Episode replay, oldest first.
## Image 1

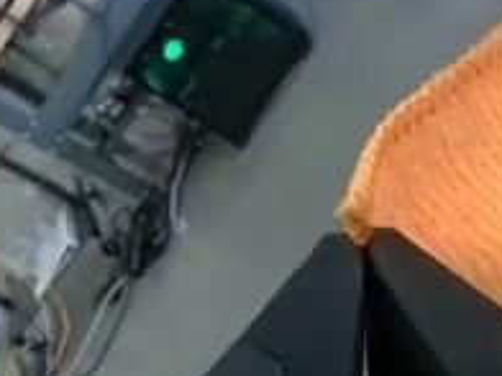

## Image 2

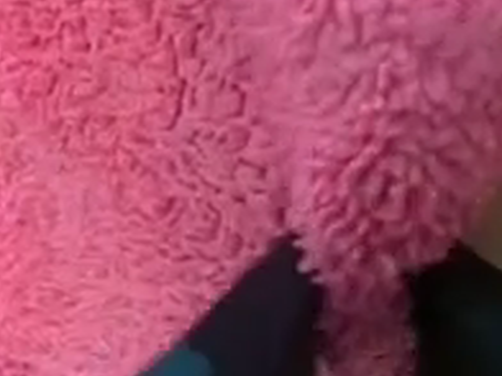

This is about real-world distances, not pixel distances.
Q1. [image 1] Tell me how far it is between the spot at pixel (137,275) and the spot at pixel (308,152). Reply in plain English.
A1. I'd say 0.83 m.

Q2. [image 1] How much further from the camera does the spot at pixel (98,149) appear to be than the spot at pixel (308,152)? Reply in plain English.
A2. Just about 0.67 m.

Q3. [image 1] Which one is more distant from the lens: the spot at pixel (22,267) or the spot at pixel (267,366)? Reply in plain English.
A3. The spot at pixel (22,267) is further.

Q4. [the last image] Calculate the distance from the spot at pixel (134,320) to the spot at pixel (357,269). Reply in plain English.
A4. It's about 0.05 m.

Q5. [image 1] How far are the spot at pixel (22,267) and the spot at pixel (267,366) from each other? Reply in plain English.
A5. 3.37 m or so.

